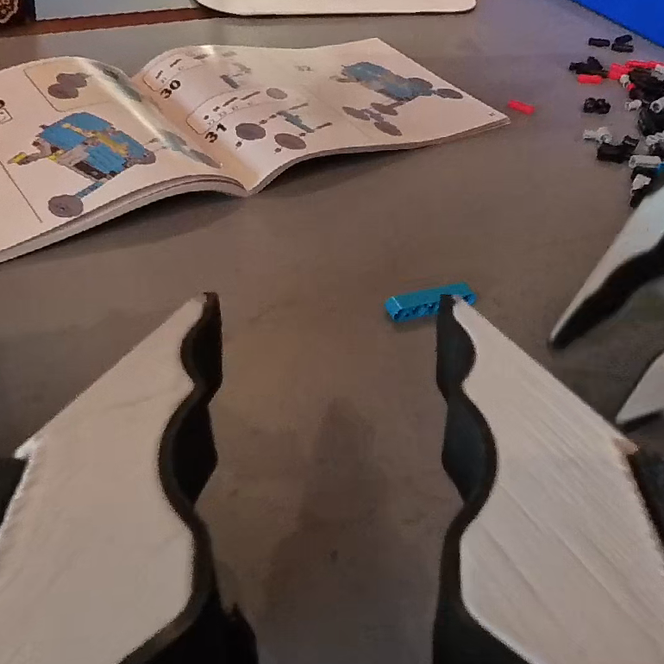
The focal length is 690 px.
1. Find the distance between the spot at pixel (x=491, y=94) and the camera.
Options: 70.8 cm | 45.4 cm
45.4 cm
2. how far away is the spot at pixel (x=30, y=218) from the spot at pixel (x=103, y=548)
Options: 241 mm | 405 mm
241 mm
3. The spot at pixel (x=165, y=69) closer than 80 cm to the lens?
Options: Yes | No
Yes
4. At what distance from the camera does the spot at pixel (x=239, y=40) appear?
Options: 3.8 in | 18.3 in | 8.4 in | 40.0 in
18.3 in
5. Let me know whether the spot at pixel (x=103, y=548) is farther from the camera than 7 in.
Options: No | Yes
No
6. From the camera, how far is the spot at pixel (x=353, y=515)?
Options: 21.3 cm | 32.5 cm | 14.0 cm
21.3 cm
